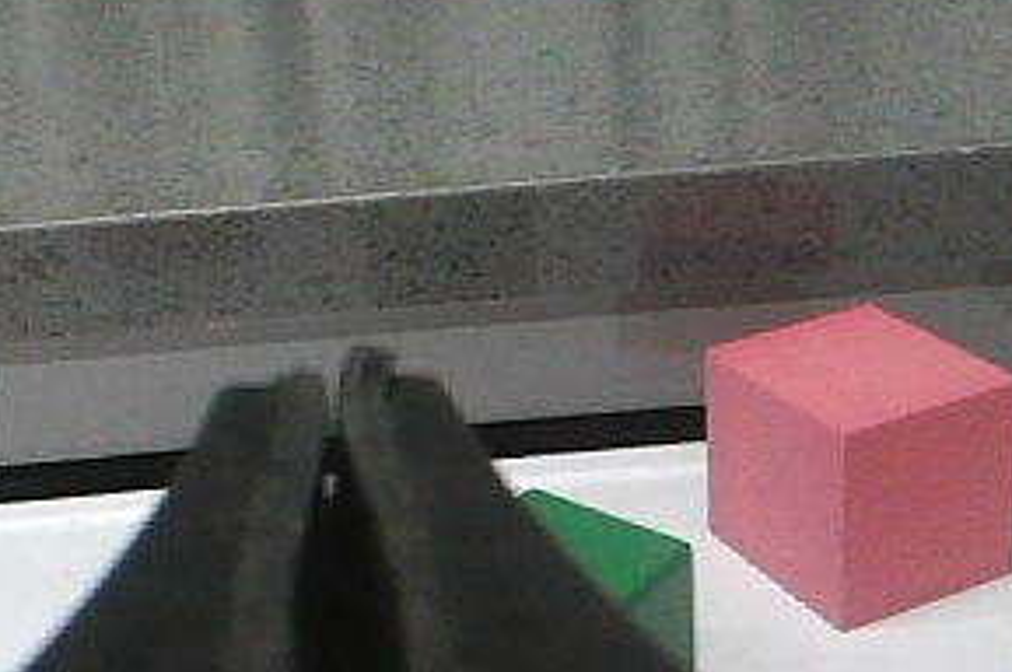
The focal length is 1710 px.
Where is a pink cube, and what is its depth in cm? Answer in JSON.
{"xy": [863, 432], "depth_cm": 45.0}
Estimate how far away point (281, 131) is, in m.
0.614
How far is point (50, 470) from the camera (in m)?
0.577
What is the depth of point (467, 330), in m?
0.556
